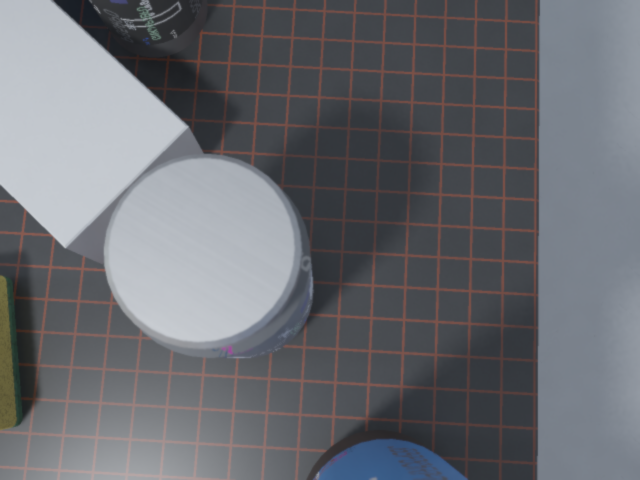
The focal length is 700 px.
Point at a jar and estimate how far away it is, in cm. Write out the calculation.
Pixel: (210, 258)
Edge pixels: (104, 256), (310, 256)
Span in the image = 310 - 104 = 206 px
Real span ≈ 6.4 cm
Depth = focal length · real span / span in the image = 700 · 6.4 / 206 = 21.7 cm
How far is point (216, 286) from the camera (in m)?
0.208
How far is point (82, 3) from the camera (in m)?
0.373
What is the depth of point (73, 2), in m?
0.373
